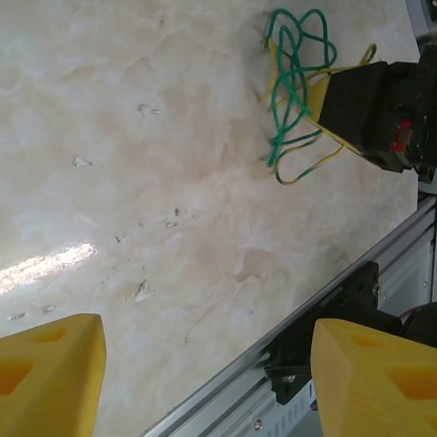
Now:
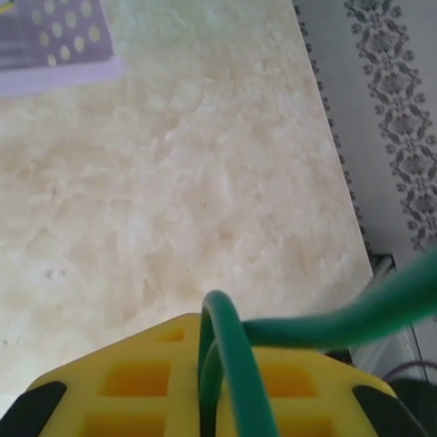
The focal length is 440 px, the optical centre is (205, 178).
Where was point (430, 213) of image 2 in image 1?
out of view
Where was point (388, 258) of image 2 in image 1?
[433, 197]
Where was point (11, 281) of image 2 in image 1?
[106, 103]
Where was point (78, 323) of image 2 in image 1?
[158, 167]
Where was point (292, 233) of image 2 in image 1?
hidden
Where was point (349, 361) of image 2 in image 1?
[375, 281]
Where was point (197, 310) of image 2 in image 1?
[263, 189]
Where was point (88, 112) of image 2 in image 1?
out of view
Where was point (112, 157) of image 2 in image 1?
[222, 3]
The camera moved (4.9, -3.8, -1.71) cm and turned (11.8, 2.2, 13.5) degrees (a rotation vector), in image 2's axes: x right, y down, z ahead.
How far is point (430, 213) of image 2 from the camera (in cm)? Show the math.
Match in image 1: out of view, so can't triangulate
Depth by eye: about 62.8 cm
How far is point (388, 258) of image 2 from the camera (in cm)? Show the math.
Match in image 1: (433, 197)
Lens distortion: small
Corrected for the turn = (433, 197) rotated by (-11.8, -2.2, -13.5) degrees = (425, 235)
Disparity in x = 425 - 388 = 37 px
Pixels from centre = 425 - 205 = 220 px
Depth = (focal length * move right - pixels from centre * move ahead) / disparity = (440 * 4.9 - 220 * (-1.71)) / 37 = (2156 - (-376.2)) / 37 = 2532.2 / 37 = 68.4 cm
